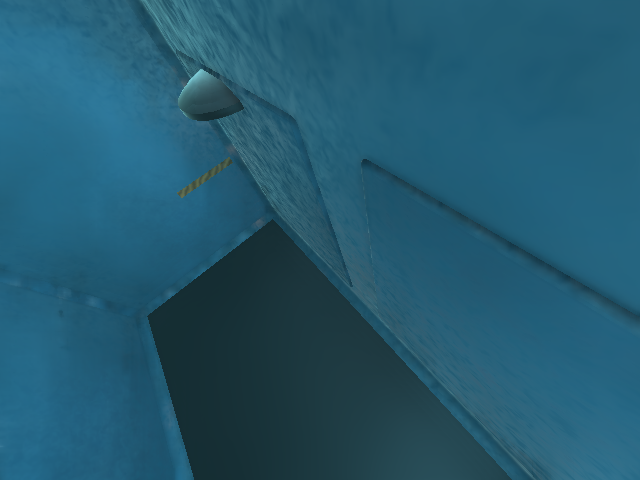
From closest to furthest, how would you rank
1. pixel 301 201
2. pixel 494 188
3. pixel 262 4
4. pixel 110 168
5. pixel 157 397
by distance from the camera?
pixel 494 188 → pixel 262 4 → pixel 301 201 → pixel 110 168 → pixel 157 397

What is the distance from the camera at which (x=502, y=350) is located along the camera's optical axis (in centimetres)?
36.7

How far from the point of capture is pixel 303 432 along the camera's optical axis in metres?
1.058

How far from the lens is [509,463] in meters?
0.860

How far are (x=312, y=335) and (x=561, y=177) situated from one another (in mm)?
1247

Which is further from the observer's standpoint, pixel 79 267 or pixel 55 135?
pixel 79 267

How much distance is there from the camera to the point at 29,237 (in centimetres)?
100.5

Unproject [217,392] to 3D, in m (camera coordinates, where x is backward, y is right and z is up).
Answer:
(-1.229, -0.530, -0.789)

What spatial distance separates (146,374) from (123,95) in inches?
54.04

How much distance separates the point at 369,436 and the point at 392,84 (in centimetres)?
125.2

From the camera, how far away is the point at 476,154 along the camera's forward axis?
200 millimetres

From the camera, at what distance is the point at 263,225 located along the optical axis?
1741 mm

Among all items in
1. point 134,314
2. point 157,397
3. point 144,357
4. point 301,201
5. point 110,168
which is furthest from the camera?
point 134,314

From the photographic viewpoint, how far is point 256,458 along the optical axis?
1.050m

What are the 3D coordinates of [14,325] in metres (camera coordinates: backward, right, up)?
(-0.938, -1.206, -0.338)

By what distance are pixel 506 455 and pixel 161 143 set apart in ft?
6.172

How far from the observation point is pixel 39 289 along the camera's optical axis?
3.678 feet

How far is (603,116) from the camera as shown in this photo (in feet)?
0.420

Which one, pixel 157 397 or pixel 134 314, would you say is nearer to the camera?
pixel 157 397

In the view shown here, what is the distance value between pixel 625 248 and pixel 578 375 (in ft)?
0.649

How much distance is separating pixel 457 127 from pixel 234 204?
4.914ft

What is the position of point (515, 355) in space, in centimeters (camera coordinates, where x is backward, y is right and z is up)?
(-34.5, 28.4, -16.8)

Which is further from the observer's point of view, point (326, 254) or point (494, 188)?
point (326, 254)
